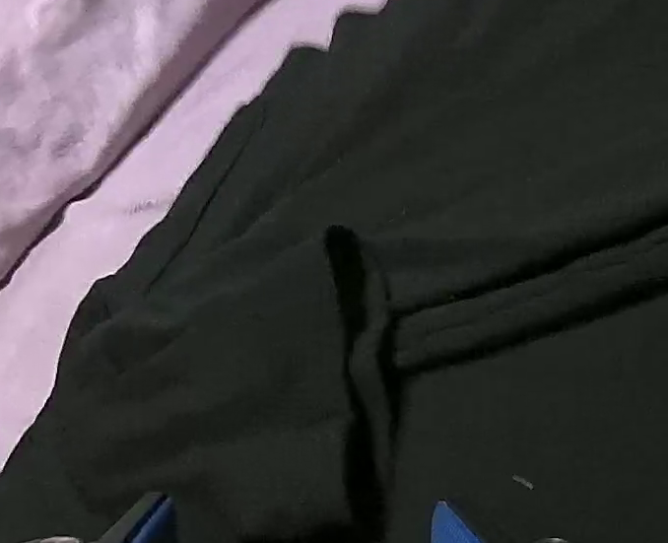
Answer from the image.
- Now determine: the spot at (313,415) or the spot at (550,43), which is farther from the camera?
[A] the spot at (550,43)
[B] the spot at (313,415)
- A
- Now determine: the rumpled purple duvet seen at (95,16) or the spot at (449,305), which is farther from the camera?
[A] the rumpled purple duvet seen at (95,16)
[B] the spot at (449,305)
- A
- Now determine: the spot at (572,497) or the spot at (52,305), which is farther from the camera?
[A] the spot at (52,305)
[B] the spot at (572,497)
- A
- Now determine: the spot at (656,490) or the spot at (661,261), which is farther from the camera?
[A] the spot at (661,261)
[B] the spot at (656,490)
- A
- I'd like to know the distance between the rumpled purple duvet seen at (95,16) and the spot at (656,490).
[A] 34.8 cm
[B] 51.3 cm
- B
